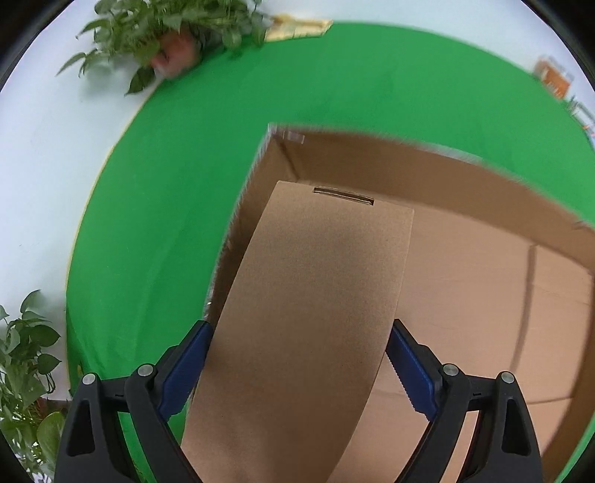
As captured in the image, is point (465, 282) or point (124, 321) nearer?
point (465, 282)

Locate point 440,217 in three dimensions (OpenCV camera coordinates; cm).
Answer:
(12.8, -3.7, 17.4)

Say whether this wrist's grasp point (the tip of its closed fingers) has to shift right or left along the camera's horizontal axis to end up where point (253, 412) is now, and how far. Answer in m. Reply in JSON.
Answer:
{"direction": "left", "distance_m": 0.021}

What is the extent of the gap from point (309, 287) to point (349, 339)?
0.095 ft

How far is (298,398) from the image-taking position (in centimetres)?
8.8

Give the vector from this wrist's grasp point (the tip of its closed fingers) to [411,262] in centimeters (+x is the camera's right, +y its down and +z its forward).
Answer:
(9.2, -3.4, 4.3)

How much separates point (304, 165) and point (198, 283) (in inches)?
6.44

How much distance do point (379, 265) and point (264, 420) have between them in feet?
0.29

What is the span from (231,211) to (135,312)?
197mm

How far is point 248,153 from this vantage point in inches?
10.01

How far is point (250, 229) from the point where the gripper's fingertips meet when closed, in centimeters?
7.8

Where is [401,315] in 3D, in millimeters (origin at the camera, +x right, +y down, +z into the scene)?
(84, 46, 167)

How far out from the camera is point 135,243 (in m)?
0.28

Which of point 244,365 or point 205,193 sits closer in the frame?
point 244,365

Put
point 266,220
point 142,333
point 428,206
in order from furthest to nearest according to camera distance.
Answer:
point 142,333
point 428,206
point 266,220

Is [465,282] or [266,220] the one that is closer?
[266,220]

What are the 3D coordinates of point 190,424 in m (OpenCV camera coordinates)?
(-0.057, 0.088, 0.089)

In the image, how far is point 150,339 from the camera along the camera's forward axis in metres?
0.24

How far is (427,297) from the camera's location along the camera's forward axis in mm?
164

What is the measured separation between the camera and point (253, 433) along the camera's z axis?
8.5cm

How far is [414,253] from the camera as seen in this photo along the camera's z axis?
0.17 metres

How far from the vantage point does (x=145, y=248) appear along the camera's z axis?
270mm

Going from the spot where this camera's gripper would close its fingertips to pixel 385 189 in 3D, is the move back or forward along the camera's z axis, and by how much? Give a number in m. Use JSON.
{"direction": "forward", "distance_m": 0.057}

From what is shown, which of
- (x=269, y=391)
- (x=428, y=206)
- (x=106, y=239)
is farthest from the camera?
(x=106, y=239)

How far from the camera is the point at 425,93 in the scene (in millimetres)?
216

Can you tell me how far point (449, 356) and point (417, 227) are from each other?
0.377 feet
